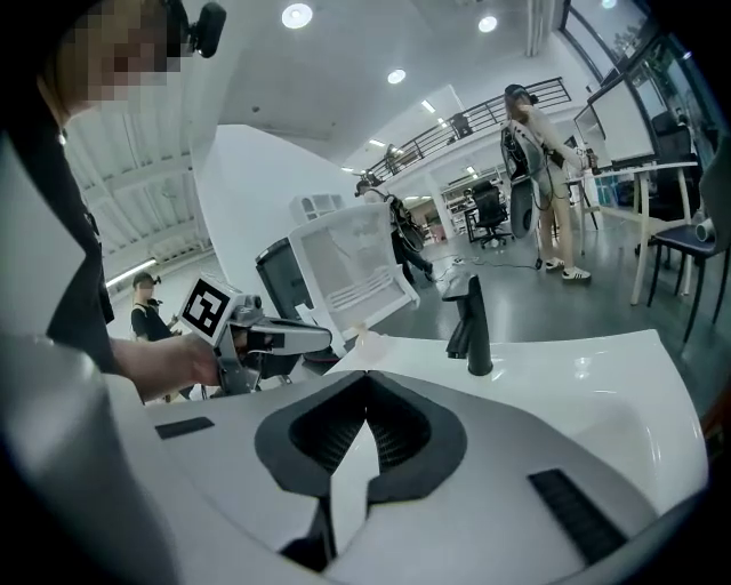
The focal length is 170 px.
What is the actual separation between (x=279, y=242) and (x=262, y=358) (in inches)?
43.84

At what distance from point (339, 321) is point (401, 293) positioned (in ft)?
1.129

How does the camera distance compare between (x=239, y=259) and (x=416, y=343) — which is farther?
(x=239, y=259)

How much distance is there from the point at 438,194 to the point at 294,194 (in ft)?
14.722

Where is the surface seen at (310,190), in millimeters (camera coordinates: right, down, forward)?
(-1023, -1770, 2838)

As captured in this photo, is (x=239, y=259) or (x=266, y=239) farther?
(x=266, y=239)

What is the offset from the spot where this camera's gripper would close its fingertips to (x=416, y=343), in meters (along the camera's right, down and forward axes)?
(0.132, 0.088, 0.308)

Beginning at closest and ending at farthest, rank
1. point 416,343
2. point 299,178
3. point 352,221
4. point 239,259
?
point 416,343, point 352,221, point 239,259, point 299,178

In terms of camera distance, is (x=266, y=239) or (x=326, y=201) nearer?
(x=266, y=239)

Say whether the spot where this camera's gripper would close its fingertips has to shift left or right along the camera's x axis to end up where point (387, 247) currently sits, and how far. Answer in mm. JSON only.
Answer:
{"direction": "right", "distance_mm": 110}

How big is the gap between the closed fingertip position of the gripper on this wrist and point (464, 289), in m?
0.154

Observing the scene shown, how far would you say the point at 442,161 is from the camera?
438.0 centimetres

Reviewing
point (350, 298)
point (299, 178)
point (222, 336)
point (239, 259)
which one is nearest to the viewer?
point (222, 336)

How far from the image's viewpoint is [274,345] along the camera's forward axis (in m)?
0.191

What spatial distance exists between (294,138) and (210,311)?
736.7cm

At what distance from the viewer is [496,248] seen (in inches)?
93.17

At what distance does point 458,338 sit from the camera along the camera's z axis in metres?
0.195

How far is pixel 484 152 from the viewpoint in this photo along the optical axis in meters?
3.746

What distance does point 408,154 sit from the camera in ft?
17.016

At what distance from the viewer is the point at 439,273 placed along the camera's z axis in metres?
2.428

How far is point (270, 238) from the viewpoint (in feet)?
7.329

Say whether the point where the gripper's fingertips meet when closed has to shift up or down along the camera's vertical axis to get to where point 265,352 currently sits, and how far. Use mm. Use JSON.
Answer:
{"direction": "down", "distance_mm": 29}

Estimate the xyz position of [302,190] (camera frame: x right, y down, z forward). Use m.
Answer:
(-1.126, -1.705, 2.711)

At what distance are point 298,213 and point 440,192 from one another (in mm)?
4657

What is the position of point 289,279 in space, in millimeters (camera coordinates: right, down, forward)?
(-578, -60, 1241)

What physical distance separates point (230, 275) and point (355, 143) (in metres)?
7.018

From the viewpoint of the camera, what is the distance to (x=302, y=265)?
623 millimetres
